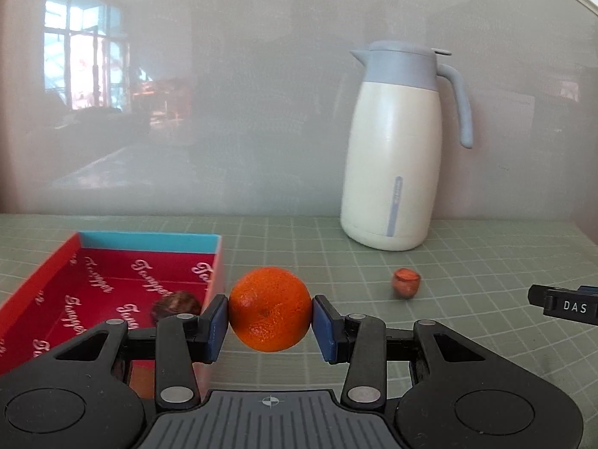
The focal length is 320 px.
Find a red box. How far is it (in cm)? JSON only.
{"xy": [101, 276], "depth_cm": 31.4}
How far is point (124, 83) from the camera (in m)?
0.431
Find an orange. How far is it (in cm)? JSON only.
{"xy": [269, 301], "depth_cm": 12.9}
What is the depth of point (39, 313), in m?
0.219
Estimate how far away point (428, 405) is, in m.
0.054
